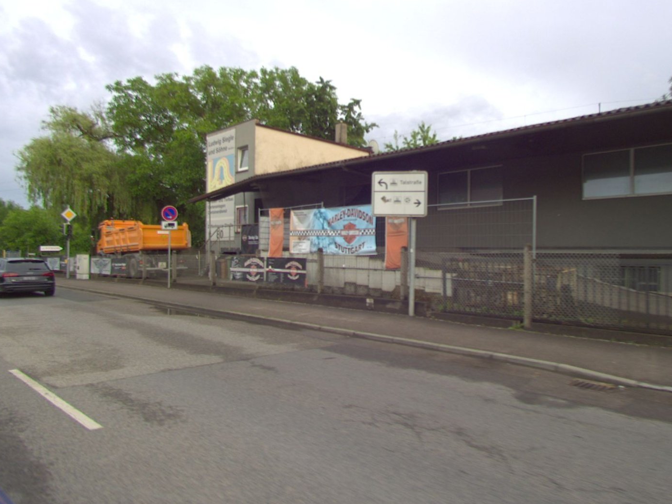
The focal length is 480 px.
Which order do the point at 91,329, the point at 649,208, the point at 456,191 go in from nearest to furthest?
1. the point at 91,329
2. the point at 649,208
3. the point at 456,191

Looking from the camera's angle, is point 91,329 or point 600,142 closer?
point 91,329

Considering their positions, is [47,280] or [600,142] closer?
[600,142]

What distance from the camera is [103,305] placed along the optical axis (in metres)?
16.4

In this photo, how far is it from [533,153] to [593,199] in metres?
2.25

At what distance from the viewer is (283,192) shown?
2353 centimetres

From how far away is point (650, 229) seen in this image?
39.2 ft

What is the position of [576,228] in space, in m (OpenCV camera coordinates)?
(6.87, -0.67, 13.30)

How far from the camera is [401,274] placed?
11.3 metres

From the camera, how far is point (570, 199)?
1347 cm

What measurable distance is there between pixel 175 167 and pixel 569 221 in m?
27.9

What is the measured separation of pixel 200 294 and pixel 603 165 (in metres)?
14.1

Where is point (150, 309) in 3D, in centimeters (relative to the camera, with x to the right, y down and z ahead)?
(-553, 168, 1475)

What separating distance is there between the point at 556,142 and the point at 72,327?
13450mm

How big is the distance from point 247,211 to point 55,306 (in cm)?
1118

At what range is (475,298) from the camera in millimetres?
10636

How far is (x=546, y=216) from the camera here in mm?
13926

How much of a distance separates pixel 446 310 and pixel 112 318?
8.43 m

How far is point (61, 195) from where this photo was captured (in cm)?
3613

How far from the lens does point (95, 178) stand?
32.6m

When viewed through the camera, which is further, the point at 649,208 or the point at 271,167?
the point at 271,167

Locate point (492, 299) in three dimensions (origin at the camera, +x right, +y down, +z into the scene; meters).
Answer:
(3.52, 1.05, 10.61)

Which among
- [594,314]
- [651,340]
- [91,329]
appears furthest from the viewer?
[91,329]
